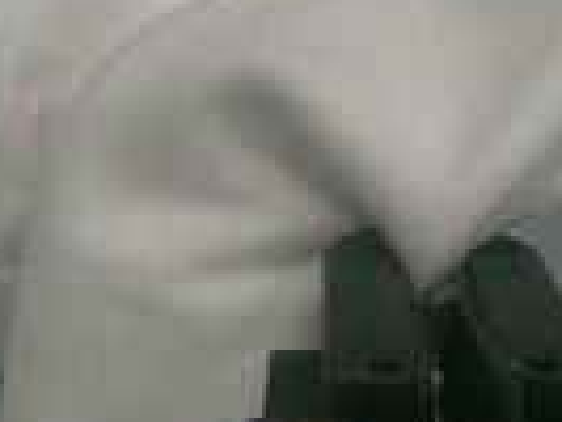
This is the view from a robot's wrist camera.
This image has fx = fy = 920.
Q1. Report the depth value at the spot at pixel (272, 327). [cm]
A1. 10.7

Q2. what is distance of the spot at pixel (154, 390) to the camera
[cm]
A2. 10.6

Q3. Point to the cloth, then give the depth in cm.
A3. (276, 166), 10.4 centimetres

